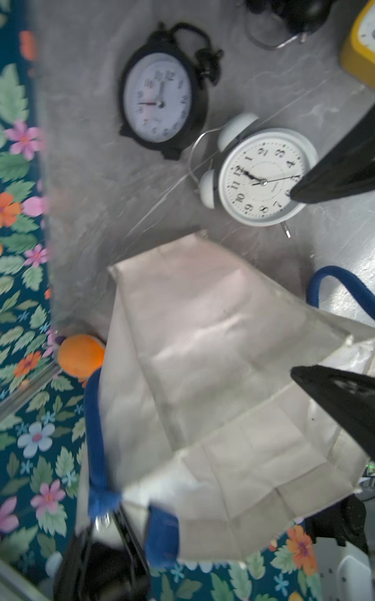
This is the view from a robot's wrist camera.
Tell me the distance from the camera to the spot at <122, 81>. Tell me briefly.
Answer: About 262 mm.
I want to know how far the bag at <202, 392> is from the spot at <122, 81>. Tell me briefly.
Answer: My estimate is 365 mm.
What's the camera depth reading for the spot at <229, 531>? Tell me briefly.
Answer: Looks like 231 mm.
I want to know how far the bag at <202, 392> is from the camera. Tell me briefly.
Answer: Close to 162 mm.
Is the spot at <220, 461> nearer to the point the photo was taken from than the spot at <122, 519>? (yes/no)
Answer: no
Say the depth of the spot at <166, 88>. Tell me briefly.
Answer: Estimated at 251 mm.
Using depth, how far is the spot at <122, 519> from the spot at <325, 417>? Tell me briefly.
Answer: Around 236 mm, point to point.
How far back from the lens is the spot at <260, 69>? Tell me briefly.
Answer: Approximately 243 mm.
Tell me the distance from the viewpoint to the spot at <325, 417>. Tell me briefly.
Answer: 264 mm, roughly.
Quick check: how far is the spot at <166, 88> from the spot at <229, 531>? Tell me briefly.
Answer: Around 512 mm.
